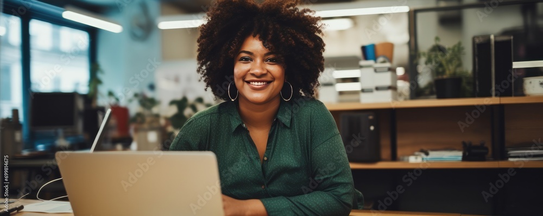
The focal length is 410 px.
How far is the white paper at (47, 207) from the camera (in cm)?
146.6
